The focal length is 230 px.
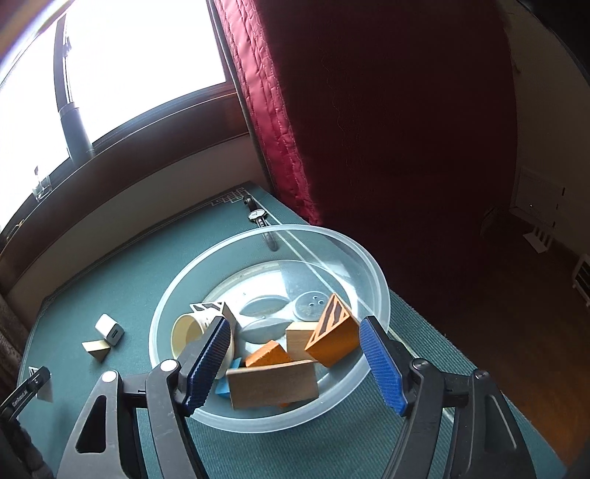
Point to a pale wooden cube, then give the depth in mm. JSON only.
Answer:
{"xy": [299, 339], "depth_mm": 171}

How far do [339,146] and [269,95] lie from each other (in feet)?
0.436

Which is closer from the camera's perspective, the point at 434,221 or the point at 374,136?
the point at 374,136

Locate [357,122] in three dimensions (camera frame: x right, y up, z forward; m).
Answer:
(0.090, 0.204, 0.286)

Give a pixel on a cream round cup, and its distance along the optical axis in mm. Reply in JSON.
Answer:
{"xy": [184, 334], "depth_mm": 177}

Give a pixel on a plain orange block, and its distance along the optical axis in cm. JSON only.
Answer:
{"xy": [267, 356], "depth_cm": 15.0}

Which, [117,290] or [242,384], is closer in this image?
[242,384]

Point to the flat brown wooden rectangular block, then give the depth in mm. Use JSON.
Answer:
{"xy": [273, 383], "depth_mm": 133}

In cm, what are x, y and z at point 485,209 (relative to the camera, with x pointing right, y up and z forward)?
(70.2, 18.6, 61.4)

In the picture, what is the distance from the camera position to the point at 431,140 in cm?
34.8

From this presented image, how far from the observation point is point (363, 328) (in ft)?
0.360

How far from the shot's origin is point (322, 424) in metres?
0.131

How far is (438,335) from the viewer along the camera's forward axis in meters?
0.160

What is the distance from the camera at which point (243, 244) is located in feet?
0.925

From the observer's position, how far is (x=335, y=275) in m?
0.241

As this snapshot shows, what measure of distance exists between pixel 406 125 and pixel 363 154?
0.114m

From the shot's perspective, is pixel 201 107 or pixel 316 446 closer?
pixel 316 446

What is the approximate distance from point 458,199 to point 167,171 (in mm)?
731

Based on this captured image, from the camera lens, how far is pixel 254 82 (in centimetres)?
29.1

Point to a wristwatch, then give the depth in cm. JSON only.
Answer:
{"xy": [256, 214], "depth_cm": 37.7}

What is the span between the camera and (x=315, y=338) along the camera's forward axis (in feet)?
0.521

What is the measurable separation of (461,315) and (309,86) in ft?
3.108

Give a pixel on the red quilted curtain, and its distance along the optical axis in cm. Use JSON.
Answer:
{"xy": [280, 122], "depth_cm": 28.4}
